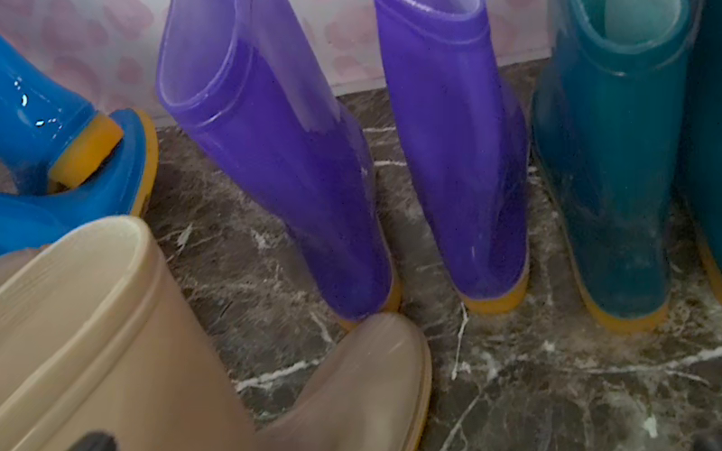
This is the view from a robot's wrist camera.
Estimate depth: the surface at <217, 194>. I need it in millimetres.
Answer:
It's 631 mm away.
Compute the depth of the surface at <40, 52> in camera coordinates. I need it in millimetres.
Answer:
Looks like 706 mm.
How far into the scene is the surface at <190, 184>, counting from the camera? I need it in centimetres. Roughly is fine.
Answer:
Roughly 65 cm.
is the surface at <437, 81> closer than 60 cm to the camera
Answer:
yes
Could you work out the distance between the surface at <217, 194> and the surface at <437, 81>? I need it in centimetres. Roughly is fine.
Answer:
Straight line: 40 cm.
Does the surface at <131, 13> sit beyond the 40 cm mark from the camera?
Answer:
yes
